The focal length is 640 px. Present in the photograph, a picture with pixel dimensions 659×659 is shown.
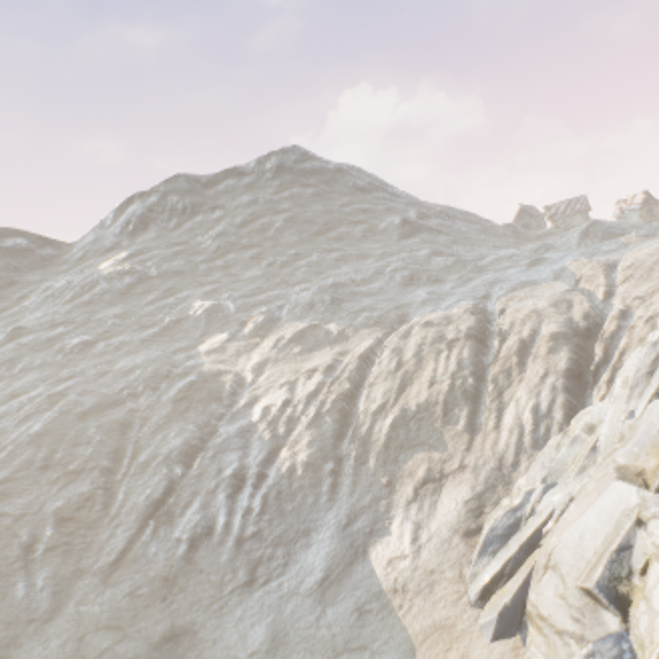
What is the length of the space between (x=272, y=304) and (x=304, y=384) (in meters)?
24.8

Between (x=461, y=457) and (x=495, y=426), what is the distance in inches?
110

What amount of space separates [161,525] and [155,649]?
8526 millimetres

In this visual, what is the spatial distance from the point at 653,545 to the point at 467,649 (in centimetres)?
861

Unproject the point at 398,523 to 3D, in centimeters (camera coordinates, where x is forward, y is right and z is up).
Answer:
(3349, 377, -1023)

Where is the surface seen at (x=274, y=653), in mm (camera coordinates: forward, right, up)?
(28375, -2269, -14202)

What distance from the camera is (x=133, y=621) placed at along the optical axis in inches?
1292

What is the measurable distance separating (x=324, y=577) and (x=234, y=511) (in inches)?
340

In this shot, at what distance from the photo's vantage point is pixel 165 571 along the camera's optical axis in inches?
1397

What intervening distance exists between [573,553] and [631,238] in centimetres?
4732

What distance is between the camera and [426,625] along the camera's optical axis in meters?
26.4

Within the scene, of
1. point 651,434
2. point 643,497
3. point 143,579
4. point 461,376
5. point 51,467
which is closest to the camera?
point 643,497

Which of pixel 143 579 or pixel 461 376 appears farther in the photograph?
pixel 461 376

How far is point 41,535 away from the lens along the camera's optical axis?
40441 mm

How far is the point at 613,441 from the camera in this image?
26.8 m

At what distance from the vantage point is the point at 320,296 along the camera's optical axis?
226 feet

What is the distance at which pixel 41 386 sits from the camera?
6296 centimetres

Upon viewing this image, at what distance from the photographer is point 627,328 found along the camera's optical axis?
123ft

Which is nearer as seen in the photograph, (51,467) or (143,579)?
(143,579)

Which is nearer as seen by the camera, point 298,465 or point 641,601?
point 641,601

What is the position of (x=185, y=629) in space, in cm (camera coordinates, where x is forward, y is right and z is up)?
(3169, -674, -1451)

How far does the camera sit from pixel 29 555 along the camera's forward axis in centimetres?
3891

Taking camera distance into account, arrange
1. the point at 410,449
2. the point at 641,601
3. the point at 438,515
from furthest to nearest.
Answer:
the point at 410,449 > the point at 438,515 > the point at 641,601
